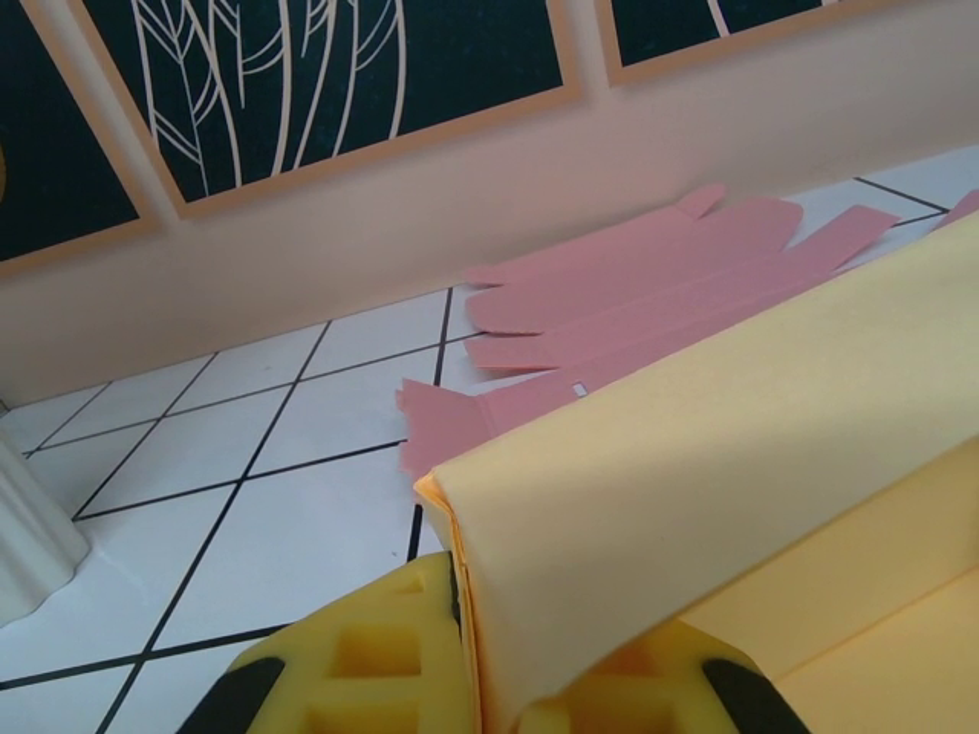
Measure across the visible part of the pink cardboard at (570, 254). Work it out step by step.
True size ≈ 18.2 cm
Opposite edges: (483, 285), (718, 202)
Size in the image = sqrt((718 - 483)^2 + (285 - 202)^2) = 249 px
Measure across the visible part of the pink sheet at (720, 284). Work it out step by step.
True size ≈ 22.4 cm
Opposite edges: (481, 367), (893, 225)
Size in the image = sqrt((893 - 481)^2 + (367 - 225)^2) = 436 px
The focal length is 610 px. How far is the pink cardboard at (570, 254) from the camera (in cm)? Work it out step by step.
Depth = focal length * true size / size in the image = 610 * 18.2 / 249 = 44.6 cm
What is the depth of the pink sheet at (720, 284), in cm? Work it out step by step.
Depth = focal length * true size / size in the image = 610 * 22.4 / 436 = 31.3 cm
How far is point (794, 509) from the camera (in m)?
0.070
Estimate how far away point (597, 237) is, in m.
0.454
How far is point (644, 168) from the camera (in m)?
0.459
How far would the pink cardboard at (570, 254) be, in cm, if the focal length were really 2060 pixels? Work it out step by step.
Depth = focal length * true size / size in the image = 2060 * 18.2 / 249 = 150.6 cm
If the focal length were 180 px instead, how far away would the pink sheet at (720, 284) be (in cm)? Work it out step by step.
Depth = focal length * true size / size in the image = 180 * 22.4 / 436 = 9.2 cm
